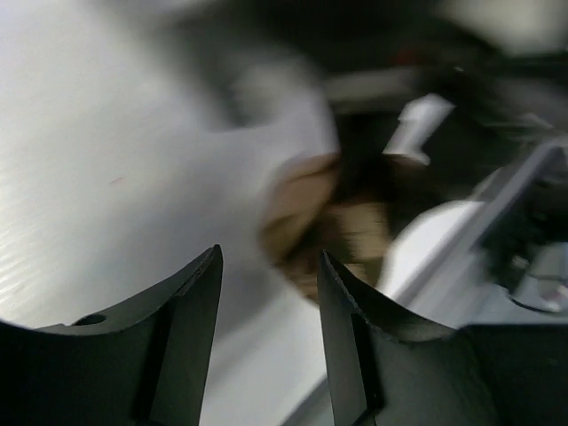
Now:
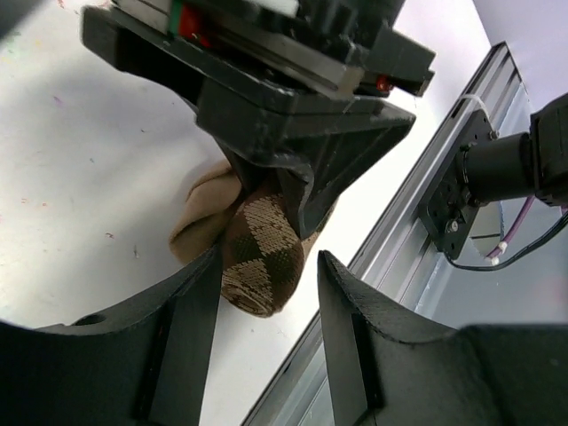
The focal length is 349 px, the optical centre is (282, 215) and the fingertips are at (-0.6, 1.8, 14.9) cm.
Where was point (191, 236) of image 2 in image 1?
[282, 230]
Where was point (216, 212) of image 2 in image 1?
[307, 210]
